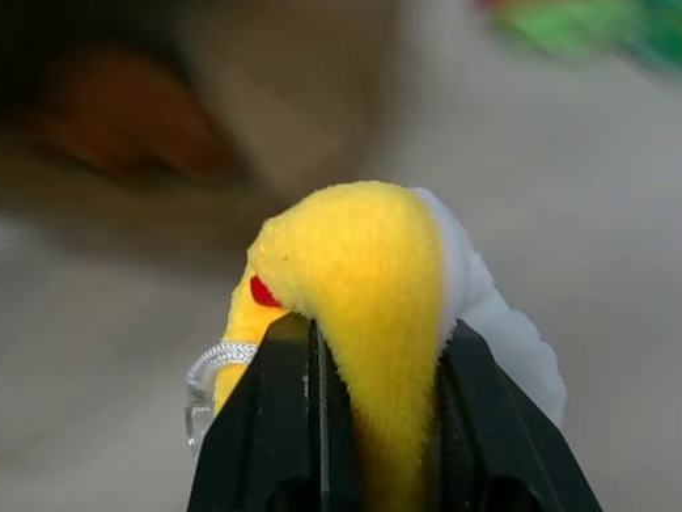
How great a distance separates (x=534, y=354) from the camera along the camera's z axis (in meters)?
0.102

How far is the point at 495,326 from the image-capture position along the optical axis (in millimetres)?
97

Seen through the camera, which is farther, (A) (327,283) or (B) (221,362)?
(B) (221,362)

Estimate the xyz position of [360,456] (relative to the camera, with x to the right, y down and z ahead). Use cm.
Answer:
(0.3, 2.7, 6.8)

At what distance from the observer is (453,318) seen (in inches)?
3.07

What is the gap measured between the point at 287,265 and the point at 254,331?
2.2cm

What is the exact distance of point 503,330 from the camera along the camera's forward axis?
98 millimetres

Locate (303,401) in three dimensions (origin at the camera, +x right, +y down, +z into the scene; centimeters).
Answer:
(-0.5, 1.9, 6.5)

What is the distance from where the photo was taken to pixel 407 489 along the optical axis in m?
0.069

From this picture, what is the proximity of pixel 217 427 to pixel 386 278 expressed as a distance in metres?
0.030

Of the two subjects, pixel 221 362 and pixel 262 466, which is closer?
pixel 262 466

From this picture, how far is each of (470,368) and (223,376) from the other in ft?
0.169

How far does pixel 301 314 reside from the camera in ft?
0.275

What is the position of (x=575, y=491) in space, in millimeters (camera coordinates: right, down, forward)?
(28, 28, 61)

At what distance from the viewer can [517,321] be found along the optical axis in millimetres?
106

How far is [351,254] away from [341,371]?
0.017 meters

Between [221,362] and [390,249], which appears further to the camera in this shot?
[221,362]

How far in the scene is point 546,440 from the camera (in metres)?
0.065

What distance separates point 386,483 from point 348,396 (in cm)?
1.3

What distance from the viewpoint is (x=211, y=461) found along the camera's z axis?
0.201 feet
